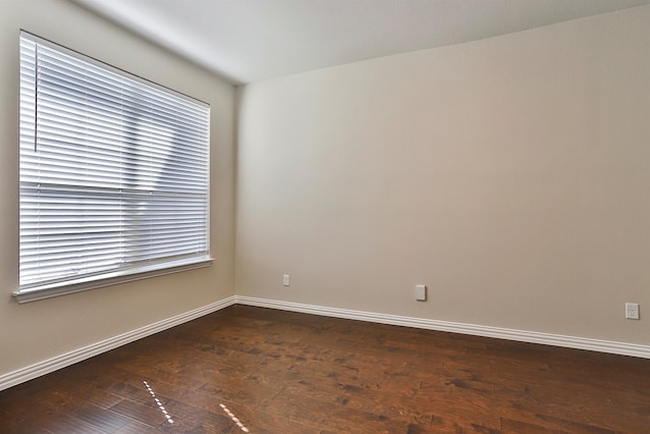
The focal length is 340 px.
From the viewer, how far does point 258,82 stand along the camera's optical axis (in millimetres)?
3874

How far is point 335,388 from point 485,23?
2887 millimetres

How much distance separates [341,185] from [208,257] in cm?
162

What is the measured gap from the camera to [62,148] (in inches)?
92.1

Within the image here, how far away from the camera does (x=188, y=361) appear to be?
8.05ft

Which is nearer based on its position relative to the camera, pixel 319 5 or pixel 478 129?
pixel 319 5

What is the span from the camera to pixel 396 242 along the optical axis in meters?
3.25

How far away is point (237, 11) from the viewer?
2511 mm

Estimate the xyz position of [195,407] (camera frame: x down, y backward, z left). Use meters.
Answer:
(1.05, -1.88, 0.72)

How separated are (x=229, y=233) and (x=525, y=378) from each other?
311 centimetres

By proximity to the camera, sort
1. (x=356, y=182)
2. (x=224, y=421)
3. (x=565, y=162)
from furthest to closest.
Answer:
(x=356, y=182)
(x=565, y=162)
(x=224, y=421)

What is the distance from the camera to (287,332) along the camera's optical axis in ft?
10.0

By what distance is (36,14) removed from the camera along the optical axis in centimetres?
220

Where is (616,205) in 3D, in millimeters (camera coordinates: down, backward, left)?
(-88, -2551, -2185)

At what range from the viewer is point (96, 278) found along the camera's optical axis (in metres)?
2.51

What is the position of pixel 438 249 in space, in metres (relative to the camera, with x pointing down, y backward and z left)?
(0.29, -3.09, -1.03)

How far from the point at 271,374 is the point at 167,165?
2.11 m

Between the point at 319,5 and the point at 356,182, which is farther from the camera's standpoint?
the point at 356,182

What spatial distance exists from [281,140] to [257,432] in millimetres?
2833

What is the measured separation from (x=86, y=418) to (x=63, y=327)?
85 centimetres

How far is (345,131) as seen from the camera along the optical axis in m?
3.44

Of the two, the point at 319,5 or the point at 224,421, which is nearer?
the point at 224,421

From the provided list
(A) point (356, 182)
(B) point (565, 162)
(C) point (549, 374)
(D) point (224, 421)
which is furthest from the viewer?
(A) point (356, 182)
